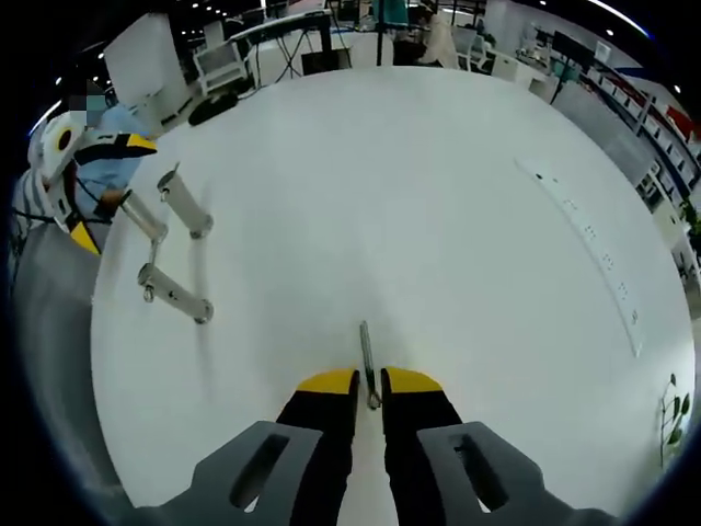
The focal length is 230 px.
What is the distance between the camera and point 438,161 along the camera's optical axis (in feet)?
0.691

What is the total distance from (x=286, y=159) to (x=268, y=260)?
0.404 feet

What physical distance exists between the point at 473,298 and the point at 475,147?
199 mm

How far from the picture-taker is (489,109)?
12.15 inches

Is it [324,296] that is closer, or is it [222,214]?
[324,296]

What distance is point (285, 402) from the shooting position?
112mm

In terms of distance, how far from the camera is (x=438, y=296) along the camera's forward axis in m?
0.143

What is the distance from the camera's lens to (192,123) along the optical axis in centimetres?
30.0

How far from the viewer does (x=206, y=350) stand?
4.90 inches

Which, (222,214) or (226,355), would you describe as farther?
(222,214)

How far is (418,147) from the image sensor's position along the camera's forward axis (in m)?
0.223

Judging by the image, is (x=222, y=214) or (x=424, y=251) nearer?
(x=424, y=251)

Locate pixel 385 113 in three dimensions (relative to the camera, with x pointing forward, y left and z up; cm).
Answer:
(26.5, -3.1, 21.0)

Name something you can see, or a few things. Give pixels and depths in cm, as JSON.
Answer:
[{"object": "loose cotter pin", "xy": [366, 357], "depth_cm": 12.6}, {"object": "pins", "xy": [176, 295], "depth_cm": 10.5}]

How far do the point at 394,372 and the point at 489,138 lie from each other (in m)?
0.308

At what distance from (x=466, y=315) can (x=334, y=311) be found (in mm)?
84

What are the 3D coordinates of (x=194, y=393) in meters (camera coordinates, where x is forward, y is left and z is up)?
(0.109, 0.114, -0.086)

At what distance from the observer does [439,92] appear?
1.079ft
